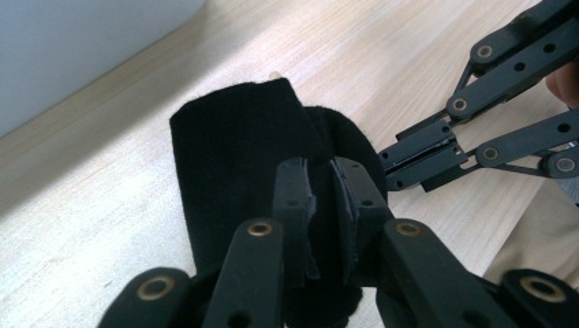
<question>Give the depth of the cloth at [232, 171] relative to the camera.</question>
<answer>Maybe 11.4 cm.</answer>
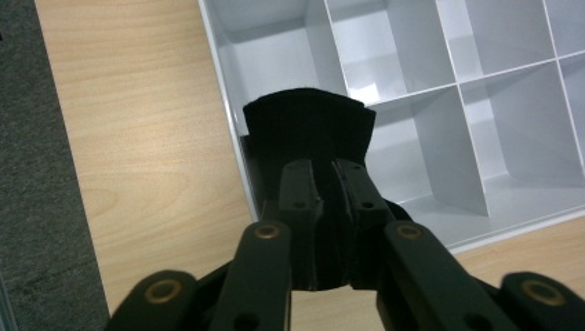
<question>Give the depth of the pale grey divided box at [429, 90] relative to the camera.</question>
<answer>Maybe 16.2 cm.</answer>
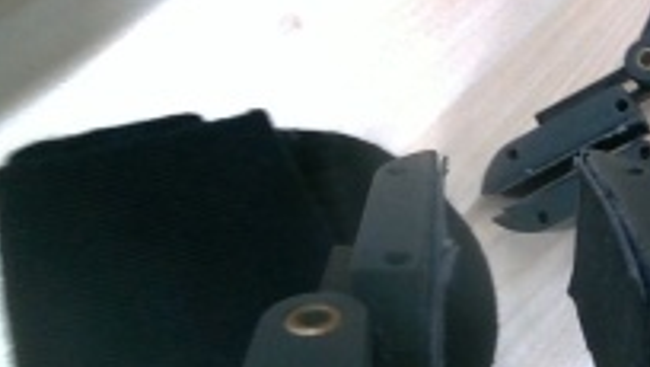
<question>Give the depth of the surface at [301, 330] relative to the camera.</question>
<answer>Maybe 6.8 cm.</answer>
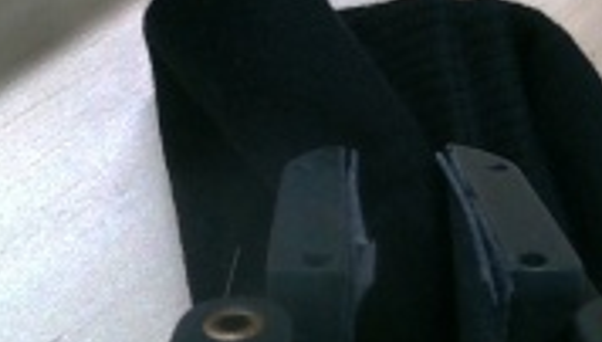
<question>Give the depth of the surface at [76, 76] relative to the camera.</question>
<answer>Maybe 15.6 cm.</answer>
